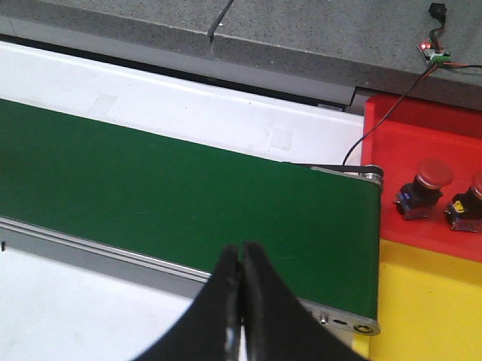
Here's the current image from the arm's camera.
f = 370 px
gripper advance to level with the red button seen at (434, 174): 10.7 inches
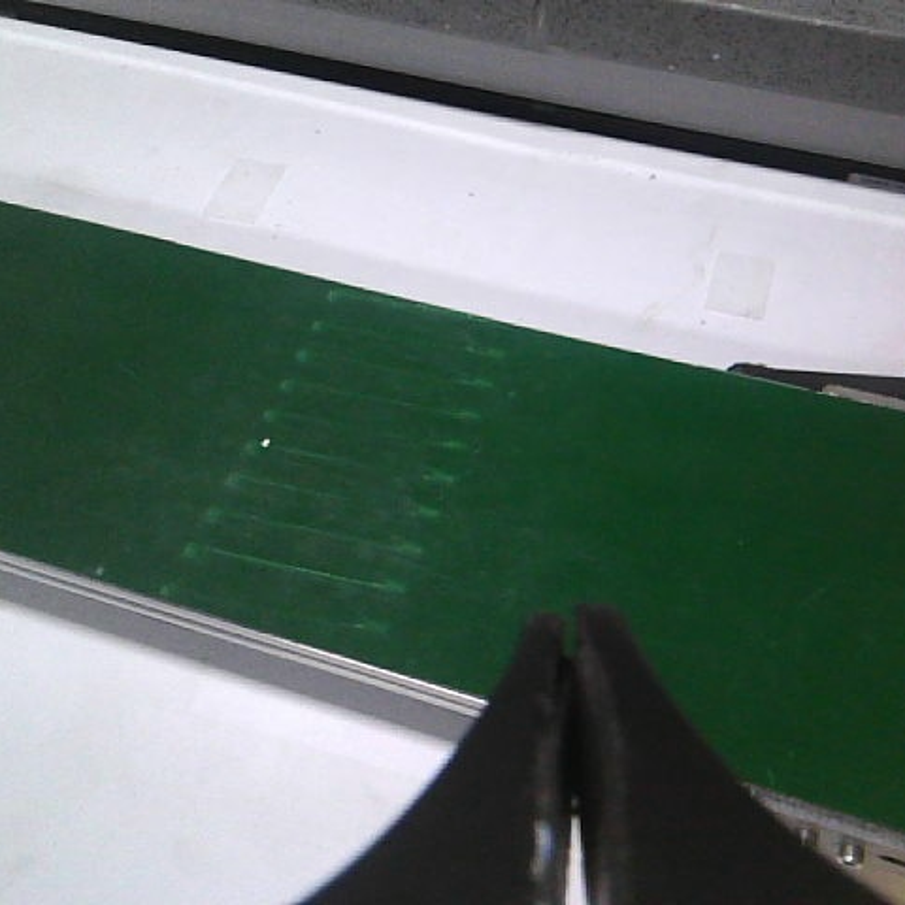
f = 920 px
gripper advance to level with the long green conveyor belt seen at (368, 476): 8.4 inches
